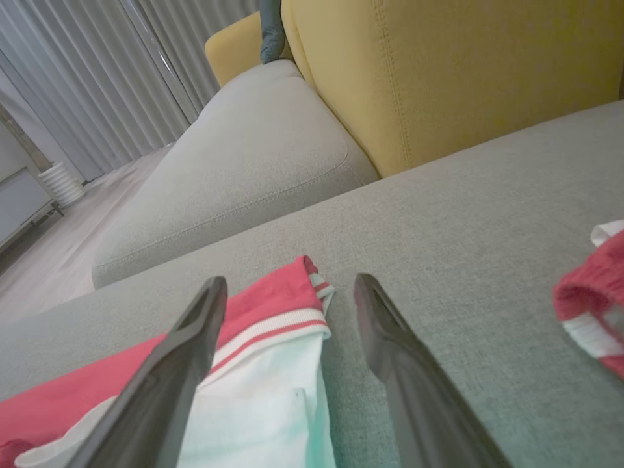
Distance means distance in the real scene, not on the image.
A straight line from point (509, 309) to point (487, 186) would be 13cm long.
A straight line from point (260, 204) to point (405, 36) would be 29cm long.
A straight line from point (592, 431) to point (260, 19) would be 255cm long.
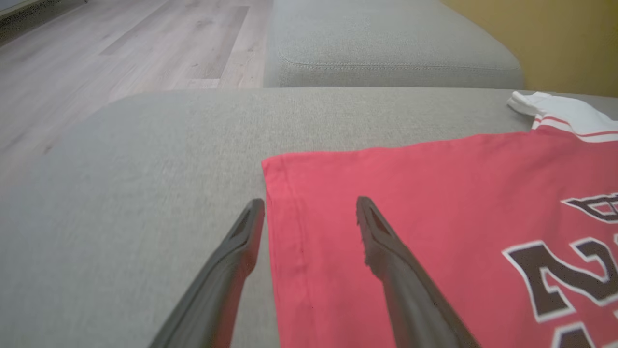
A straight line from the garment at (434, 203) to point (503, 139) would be 12cm long.
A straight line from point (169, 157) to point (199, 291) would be 19cm long.
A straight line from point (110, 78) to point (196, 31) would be 67cm long.
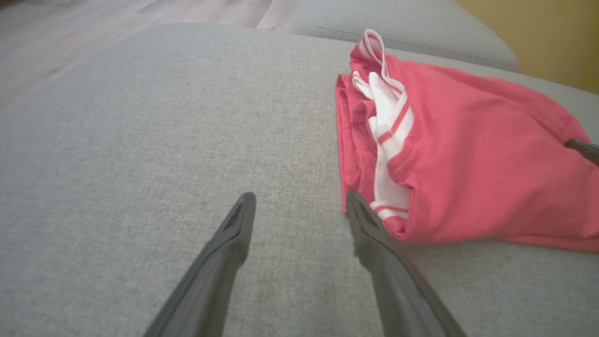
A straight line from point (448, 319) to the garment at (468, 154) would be 11cm long.
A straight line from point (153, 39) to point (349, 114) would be 28cm long.
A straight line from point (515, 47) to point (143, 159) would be 87cm long.
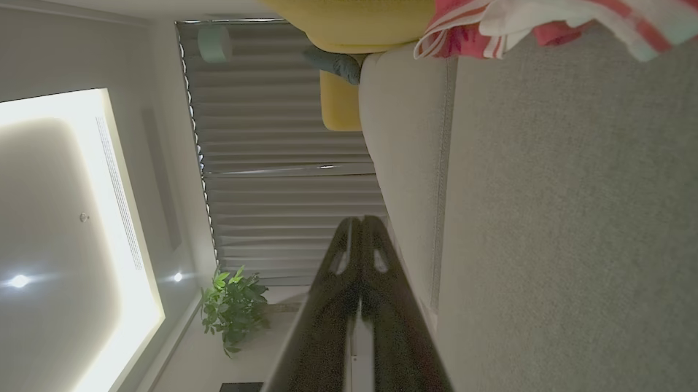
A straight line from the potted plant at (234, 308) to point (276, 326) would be 52cm long.
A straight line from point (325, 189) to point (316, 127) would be 70cm long.
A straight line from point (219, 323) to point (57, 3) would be 298cm long.
